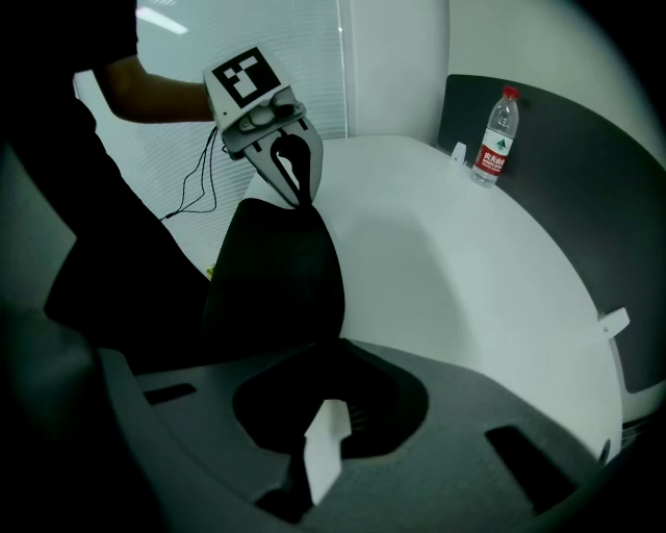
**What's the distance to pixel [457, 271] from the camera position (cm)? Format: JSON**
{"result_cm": 14.6}

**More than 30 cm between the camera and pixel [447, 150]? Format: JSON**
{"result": true}

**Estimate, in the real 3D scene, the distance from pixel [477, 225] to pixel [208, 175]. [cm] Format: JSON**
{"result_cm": 95.4}

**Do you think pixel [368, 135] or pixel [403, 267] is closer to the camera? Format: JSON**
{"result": "pixel [403, 267]"}

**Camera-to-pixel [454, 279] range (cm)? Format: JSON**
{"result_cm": 14.1}

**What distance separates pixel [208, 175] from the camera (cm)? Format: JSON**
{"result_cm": 55.9}

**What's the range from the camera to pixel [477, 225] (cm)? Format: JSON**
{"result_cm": 18.7}

